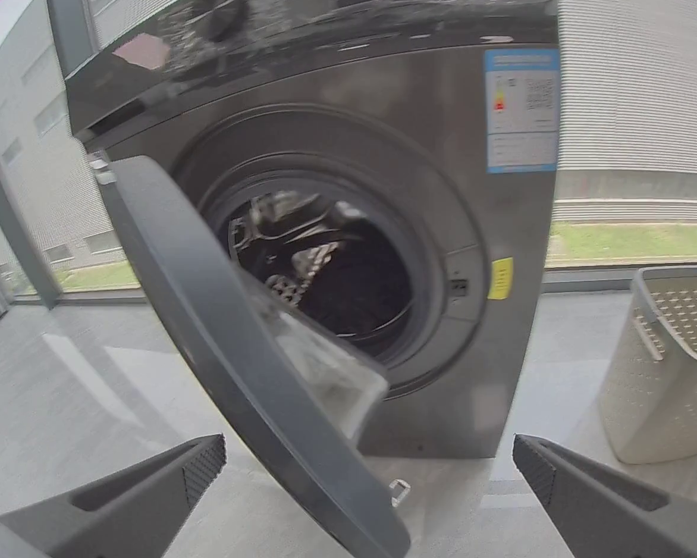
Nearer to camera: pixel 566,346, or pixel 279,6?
Pixel 279,6.
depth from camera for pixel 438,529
Approximately 471 mm.
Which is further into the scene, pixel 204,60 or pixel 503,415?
Pixel 503,415.
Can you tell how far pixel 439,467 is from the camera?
Approximately 580 mm.
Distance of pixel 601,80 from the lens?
Approximately 593 mm.
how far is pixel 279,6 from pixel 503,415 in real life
Approximately 616 mm.
